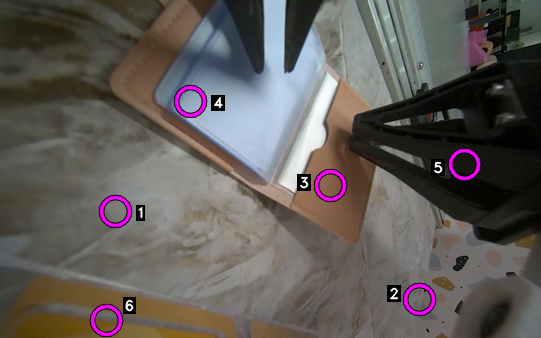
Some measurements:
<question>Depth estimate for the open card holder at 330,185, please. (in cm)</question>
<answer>13.0 cm</answer>
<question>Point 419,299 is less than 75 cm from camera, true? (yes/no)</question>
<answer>yes</answer>
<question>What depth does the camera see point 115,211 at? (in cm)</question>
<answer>7.4 cm</answer>
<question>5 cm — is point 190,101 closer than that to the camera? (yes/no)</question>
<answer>no</answer>
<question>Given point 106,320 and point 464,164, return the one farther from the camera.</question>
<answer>point 464,164</answer>
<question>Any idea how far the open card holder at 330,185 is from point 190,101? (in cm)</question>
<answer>9.6 cm</answer>
